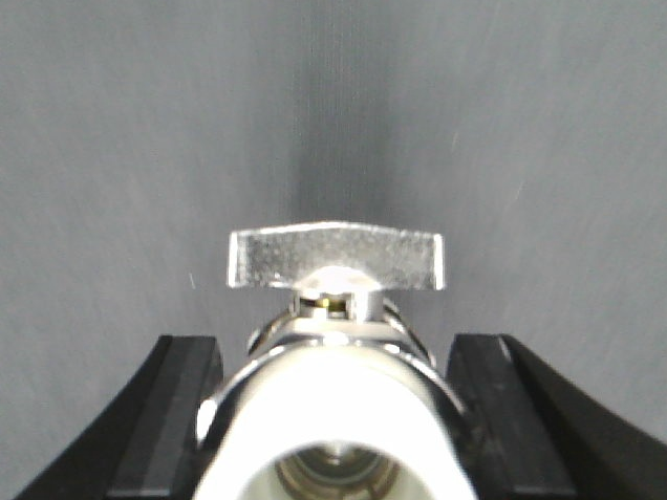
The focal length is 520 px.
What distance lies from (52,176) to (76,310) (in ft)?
0.251

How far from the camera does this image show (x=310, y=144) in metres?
0.297

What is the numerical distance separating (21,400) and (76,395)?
2.8cm

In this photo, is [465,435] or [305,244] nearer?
[465,435]

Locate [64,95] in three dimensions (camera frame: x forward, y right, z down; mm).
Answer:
(295, -153, -88)

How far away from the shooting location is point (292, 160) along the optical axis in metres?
0.296

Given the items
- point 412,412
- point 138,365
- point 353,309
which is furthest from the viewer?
point 138,365

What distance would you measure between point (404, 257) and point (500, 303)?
0.595 ft

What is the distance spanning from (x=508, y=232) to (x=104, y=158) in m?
0.230

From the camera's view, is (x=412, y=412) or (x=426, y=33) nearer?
(x=412, y=412)

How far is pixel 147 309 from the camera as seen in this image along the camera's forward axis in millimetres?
284

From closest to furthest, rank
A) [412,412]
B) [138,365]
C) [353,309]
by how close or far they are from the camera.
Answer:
[412,412] → [353,309] → [138,365]

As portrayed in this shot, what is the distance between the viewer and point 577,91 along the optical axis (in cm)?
29.7

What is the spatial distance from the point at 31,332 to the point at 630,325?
321 millimetres

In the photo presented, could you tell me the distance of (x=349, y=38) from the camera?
30.5 centimetres

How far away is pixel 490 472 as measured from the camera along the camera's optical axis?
0.080 m

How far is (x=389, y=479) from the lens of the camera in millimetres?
105

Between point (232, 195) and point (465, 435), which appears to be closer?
point (465, 435)

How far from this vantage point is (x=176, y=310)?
0.932 ft

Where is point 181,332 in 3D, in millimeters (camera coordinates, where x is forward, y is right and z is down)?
(281, -81, 44)

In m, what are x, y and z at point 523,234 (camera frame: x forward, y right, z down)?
(0.289, 0.106, -0.009)

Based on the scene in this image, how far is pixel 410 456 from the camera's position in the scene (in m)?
0.079

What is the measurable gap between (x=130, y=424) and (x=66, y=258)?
0.232m
